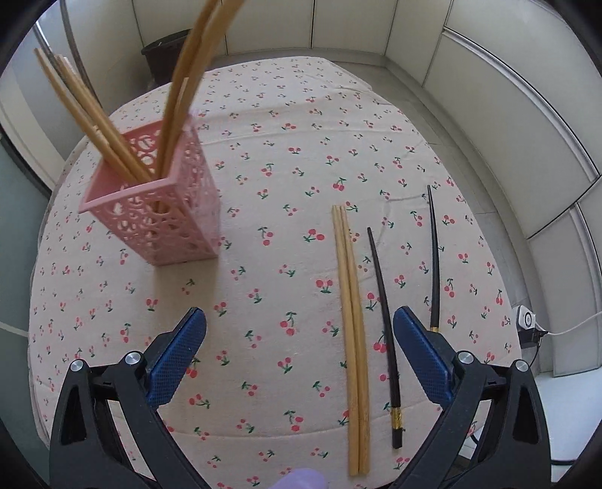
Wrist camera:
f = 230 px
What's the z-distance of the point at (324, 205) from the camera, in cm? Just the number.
21.4
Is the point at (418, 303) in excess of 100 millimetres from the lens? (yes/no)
Yes
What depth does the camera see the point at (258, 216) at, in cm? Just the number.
20.7
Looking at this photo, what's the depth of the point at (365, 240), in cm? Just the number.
20.1
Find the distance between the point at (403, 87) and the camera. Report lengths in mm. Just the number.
848
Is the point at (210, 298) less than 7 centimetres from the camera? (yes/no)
No
